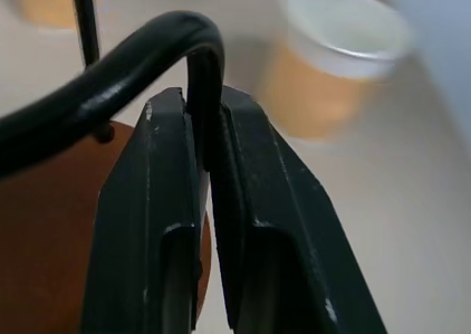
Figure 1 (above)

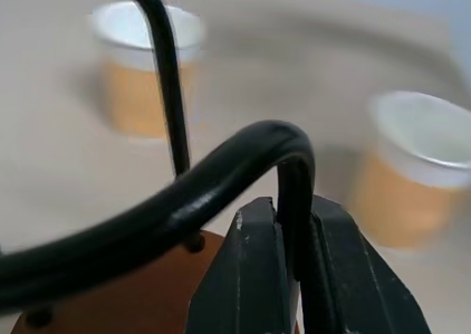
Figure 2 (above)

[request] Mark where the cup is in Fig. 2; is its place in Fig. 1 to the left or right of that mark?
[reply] left
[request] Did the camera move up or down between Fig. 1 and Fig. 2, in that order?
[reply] up
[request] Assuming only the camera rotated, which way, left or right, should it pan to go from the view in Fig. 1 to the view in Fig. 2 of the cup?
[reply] left
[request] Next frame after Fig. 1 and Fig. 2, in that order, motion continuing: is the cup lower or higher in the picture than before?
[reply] lower
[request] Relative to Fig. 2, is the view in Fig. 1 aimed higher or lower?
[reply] lower
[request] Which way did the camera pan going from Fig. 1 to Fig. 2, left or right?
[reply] left
